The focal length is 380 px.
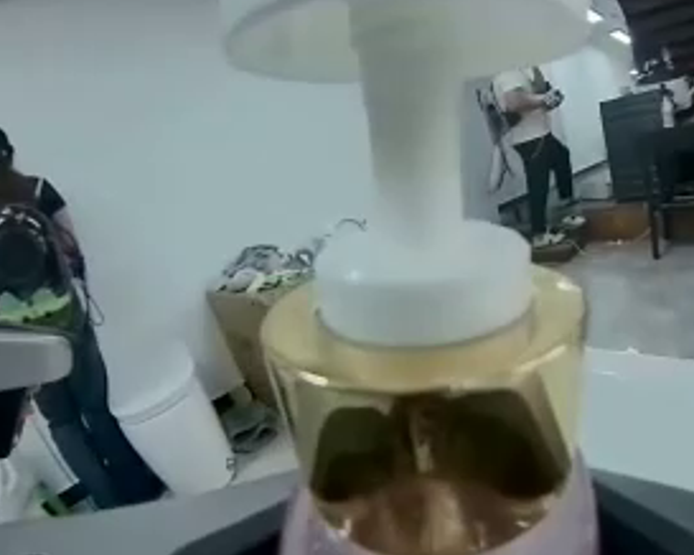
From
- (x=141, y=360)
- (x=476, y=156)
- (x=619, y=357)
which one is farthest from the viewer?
(x=476, y=156)

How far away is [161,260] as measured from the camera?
2.083 metres

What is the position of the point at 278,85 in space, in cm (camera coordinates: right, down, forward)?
(-48.5, -121.2, 240.2)

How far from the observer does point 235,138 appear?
7.482ft

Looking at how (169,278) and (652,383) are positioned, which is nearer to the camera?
(652,383)

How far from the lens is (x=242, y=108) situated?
229.2 cm

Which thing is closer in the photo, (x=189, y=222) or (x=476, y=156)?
(x=189, y=222)

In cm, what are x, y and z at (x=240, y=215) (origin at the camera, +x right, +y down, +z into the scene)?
(-62.9, -35.8, 231.2)

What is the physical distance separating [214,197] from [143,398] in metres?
1.182

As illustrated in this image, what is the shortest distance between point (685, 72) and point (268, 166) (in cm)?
373.7

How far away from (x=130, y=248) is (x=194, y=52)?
1150 mm

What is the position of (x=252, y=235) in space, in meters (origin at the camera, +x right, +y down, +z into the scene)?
(-0.559, -0.245, 2.349)

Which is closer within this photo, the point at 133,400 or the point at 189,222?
the point at 133,400

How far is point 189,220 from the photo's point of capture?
7.088 ft

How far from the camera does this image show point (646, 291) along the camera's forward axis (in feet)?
5.357

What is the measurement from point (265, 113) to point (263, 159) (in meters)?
0.294

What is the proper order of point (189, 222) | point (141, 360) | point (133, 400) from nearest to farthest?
point (133, 400)
point (141, 360)
point (189, 222)

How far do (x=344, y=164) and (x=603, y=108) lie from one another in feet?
6.717

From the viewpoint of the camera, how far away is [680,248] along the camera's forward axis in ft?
6.390

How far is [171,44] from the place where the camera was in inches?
80.48

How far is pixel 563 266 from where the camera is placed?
95.52 inches

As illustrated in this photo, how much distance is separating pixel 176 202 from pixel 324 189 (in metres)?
0.924

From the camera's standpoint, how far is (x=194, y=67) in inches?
83.75
